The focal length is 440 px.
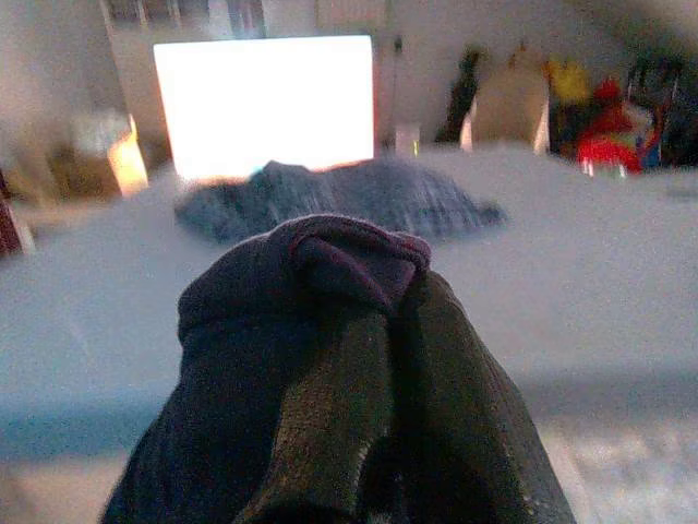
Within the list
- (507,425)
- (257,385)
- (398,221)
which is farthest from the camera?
(398,221)

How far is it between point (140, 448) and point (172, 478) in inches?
0.85

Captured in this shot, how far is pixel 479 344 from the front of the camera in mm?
70

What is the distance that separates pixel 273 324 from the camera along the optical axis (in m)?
0.084

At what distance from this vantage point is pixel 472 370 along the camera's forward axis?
0.064 m

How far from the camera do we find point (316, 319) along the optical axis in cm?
8.0

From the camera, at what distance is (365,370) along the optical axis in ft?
0.215

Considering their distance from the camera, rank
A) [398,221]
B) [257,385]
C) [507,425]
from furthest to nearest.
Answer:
[398,221]
[257,385]
[507,425]

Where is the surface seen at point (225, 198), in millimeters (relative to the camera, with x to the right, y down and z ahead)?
(-139, -66, 490)

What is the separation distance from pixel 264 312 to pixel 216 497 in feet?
0.109

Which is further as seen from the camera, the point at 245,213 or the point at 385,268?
the point at 245,213

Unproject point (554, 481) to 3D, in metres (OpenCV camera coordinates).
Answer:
(0.026, 0.029, 0.056)

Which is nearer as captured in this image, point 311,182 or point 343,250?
point 343,250

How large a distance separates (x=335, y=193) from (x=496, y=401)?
42.2 centimetres

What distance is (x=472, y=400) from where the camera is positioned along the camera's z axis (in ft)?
0.197

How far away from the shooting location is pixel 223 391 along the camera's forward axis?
0.085 meters

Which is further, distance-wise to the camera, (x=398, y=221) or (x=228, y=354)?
(x=398, y=221)

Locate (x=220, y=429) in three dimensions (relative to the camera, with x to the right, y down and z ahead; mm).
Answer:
(-24, 32, 82)

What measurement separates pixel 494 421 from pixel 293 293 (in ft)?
0.133

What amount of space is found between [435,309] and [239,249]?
45 millimetres

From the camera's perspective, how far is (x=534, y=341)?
0.909ft

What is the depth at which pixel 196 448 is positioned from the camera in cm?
8.3

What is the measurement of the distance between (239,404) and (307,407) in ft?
0.082
